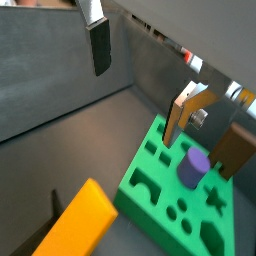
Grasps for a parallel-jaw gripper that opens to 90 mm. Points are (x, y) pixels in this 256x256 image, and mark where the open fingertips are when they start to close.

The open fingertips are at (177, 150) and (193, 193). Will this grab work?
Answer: Yes

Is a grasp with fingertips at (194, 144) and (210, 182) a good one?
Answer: No

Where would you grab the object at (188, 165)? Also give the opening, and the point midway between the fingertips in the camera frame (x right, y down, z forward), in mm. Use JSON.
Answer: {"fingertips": [[178, 155], [204, 185]], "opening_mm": 70, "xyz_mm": [146, 70, 345]}

